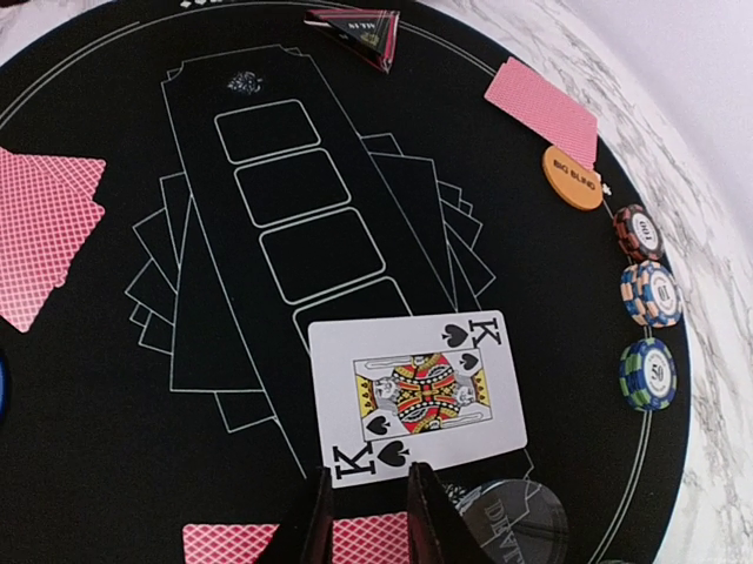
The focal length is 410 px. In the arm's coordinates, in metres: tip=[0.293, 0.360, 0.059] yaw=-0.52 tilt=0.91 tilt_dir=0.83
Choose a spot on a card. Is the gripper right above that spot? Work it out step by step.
Card: at (412, 388)
Spot straight below the gripper: (336, 474)
Error right in the image ~ 0.030 m
Error up in the image ~ 0.032 m
Image right, in the arm's axes = (cos(yaw), sin(yaw)) = (cos(-0.52), sin(-0.52)) = (0.868, -0.497)
Image up, in the arm's axes = (-sin(yaw), cos(yaw)) = (0.497, 0.868)
Move = error right * image right + error up * image up = 0.030 * (0.868, -0.497) + 0.032 * (0.497, 0.868) = (0.042, 0.013) m
Goal = tip + move = (0.293, 0.360) + (0.042, 0.013) = (0.335, 0.373) m
Length of the move = sqrt(0.042**2 + 0.013**2) = 0.044 m
Lined up (within 0.02 m)? 0.044 >= 0.02, so no
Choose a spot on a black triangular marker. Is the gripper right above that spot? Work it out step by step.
Black triangular marker: at (367, 32)
Spot straight below the gripper: (336, 474)
Error right in the image ~ 0.011 m
Error up in the image ~ 0.246 m
Image right, in the arm's axes = (cos(yaw), sin(yaw)) = (cos(-0.52), sin(-0.52)) = (0.868, -0.497)
Image up, in the arm's axes = (-sin(yaw), cos(yaw)) = (0.497, 0.868)
Move = error right * image right + error up * image up = 0.011 * (0.868, -0.497) + 0.246 * (0.497, 0.868) = (0.132, 0.208) m
Goal = tip + move = (0.293, 0.360) + (0.132, 0.208) = (0.425, 0.568) m
Length of the move = sqrt(0.132**2 + 0.208**2) = 0.246 m
Lined up (within 0.02 m)? 0.246 >= 0.02, so no
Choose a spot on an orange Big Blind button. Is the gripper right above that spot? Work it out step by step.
Orange Big Blind button: at (577, 185)
Spot straight below the gripper: (336, 474)
Error right in the image ~ 0.148 m
Error up in the image ~ 0.154 m
Image right, in the arm's axes = (cos(yaw), sin(yaw)) = (cos(-0.52), sin(-0.52)) = (0.868, -0.497)
Image up, in the arm's axes = (-sin(yaw), cos(yaw)) = (0.497, 0.868)
Move = error right * image right + error up * image up = 0.148 * (0.868, -0.497) + 0.154 * (0.497, 0.868) = (0.205, 0.060) m
Goal = tip + move = (0.293, 0.360) + (0.205, 0.060) = (0.498, 0.420) m
Length of the move = sqrt(0.205**2 + 0.060**2) = 0.214 m
Lined up (within 0.02 m)? 0.214 >= 0.02, so no
